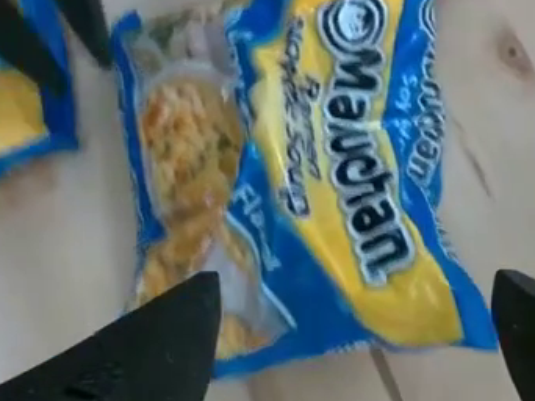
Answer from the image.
Q: I want to know how far the blue-marked Maruchan packet at (x=291, y=152) is from the camera. Measure in meters.
A: About 0.133 m
Q: To center the gripper's aim on the blue-marked Maruchan packet at (x=291, y=152), which vertical direction in the camera picture?
A: Up
Q: How far do I shift left or right to line up with the blue-marked Maruchan packet at (x=291, y=152) in meters?
A: 0.018 m left
